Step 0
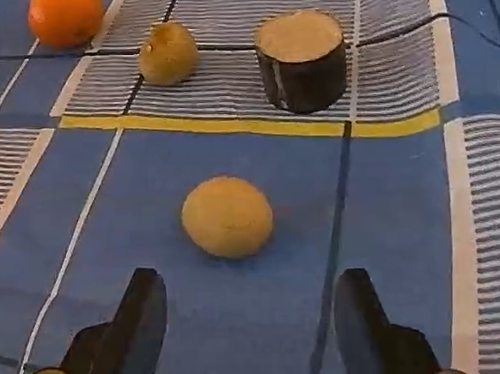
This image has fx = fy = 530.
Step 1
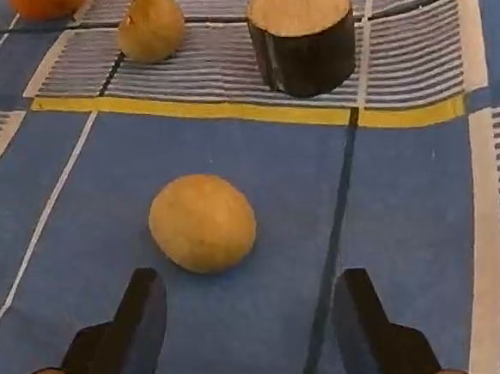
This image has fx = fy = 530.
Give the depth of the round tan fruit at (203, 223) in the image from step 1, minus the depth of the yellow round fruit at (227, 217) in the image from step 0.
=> -3.0 centimetres
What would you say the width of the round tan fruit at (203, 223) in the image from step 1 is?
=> about 2.9 centimetres
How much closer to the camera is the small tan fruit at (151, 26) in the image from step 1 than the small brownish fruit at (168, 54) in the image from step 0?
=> 3.0 centimetres
